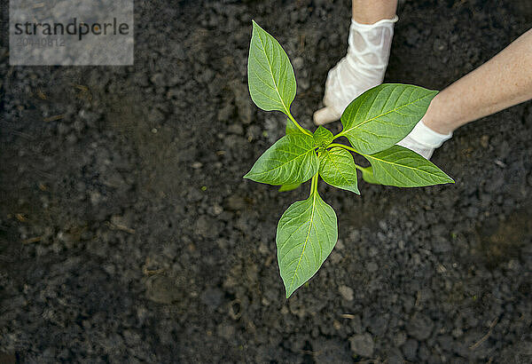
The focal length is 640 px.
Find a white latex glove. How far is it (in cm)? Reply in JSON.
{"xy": [357, 67], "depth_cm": 77.6}
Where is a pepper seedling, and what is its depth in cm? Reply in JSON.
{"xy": [332, 156], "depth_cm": 62.0}
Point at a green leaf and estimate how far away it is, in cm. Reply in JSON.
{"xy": [305, 240], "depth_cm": 61.5}
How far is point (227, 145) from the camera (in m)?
0.83
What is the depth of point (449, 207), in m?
0.83
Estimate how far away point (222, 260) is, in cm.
83.0
